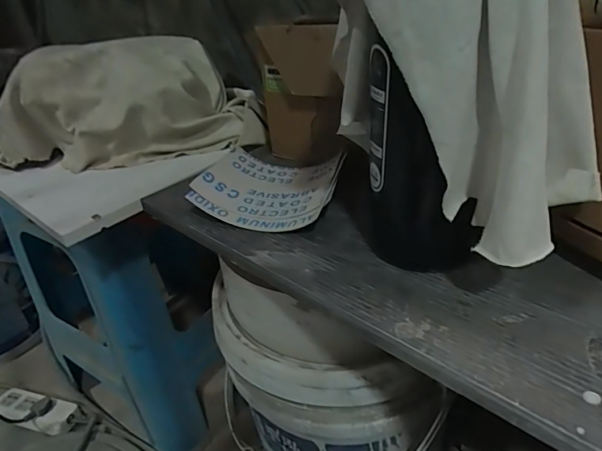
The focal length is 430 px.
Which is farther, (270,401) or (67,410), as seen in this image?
(67,410)

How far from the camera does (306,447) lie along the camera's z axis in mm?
488

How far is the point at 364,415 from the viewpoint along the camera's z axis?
16.62 inches

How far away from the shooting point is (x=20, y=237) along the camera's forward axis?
2.197ft

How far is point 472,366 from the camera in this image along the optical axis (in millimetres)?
238

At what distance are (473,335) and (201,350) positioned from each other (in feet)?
1.820

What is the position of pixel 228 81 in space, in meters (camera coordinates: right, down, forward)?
(-0.126, -0.250, 0.749)

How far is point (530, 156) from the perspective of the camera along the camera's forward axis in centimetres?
22.0

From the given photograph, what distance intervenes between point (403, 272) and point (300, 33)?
0.847 feet

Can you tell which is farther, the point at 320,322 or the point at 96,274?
the point at 96,274

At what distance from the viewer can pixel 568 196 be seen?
26.8cm

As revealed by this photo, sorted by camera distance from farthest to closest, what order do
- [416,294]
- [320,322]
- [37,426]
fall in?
[37,426], [320,322], [416,294]

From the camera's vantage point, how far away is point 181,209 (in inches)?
16.95

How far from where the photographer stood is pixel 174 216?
42.0 cm

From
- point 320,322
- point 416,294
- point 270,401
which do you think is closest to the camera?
point 416,294

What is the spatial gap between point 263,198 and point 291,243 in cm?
8.4

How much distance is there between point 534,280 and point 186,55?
54.8 centimetres

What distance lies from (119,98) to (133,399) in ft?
1.596

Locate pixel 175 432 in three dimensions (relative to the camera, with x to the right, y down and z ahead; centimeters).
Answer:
(-22.2, 36.6, 75.9)

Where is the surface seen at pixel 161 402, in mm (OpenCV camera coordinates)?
(-235, 299, 727)

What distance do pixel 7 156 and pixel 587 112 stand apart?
0.673 metres

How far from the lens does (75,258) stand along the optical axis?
572 mm
